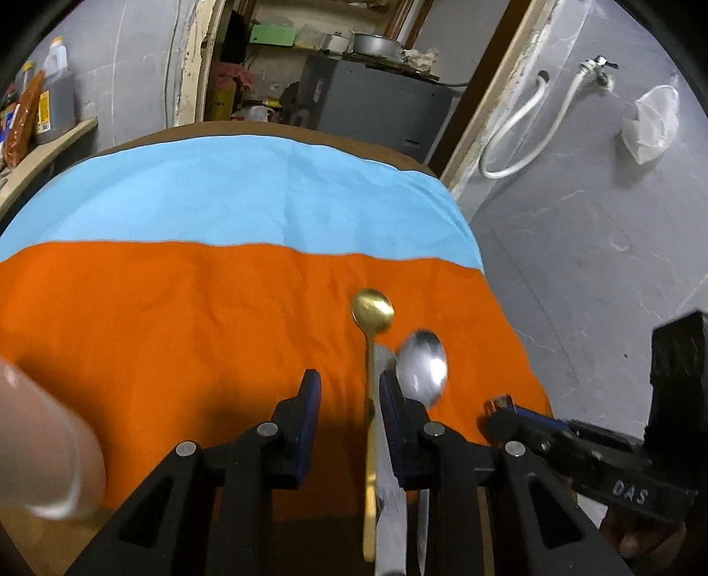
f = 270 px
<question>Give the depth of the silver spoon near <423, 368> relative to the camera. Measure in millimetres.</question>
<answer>139 millimetres.</answer>
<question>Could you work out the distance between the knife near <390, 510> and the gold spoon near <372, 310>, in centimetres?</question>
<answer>10.9 centimetres.</answer>
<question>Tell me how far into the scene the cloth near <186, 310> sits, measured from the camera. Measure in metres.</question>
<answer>0.123 metres.</answer>
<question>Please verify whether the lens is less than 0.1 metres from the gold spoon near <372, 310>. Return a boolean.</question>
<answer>False</answer>
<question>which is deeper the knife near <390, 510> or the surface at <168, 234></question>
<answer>The surface at <168, 234>.</answer>
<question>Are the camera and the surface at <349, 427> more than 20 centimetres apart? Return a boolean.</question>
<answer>False</answer>
